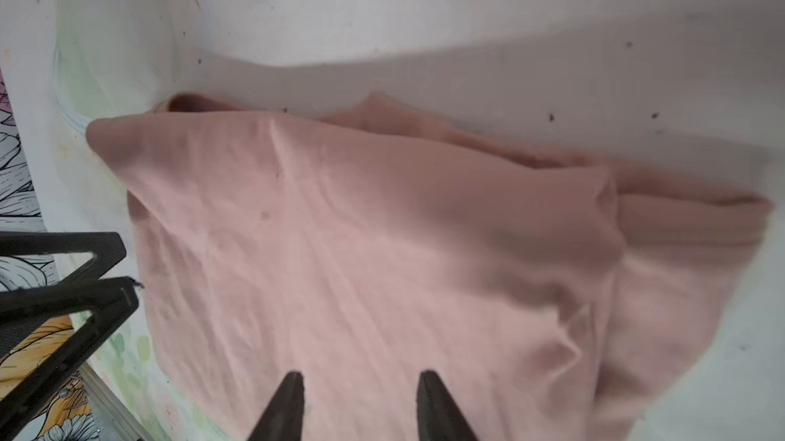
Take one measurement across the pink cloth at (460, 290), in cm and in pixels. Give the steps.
True size ≈ 26.7 cm
Endpoints: (146, 288), (732, 292)
Size in the image = √((732 − 146)² + (292 − 288)²) = 586 px
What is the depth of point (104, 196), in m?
0.345
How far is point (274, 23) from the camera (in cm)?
16.7
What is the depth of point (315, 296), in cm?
14.6
